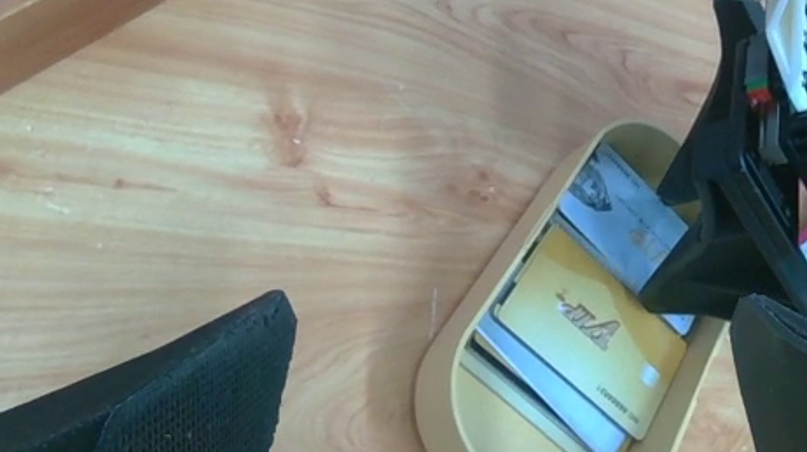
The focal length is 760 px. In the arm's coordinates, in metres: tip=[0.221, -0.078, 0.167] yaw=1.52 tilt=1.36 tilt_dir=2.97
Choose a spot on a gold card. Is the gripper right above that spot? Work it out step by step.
Gold card: pixel (572, 313)
Going straight down, the gripper lands at: (301, 427)
Error right in the image ≈ 0.103 m
Error up in the image ≈ 0.056 m
Image right, in the arm's axes = (cos(yaw), sin(yaw)) = (cos(1.52), sin(1.52)) = (0.051, 0.999)
Image up, in the arm's axes = (-sin(yaw), cos(yaw)) = (-0.999, 0.051)
Move = error right · image right + error up · image up = 0.103 · (0.051, 0.999) + 0.056 · (-0.999, 0.051) = (-0.051, 0.106) m
Goal = tip + move = (0.221, -0.078) + (-0.051, 0.106) = (0.170, 0.028) m
Distance to move = √((-0.051)² + 0.106²) = 0.118 m
Lined up (within 0.02 m)? 0.118 ≥ 0.02, so no
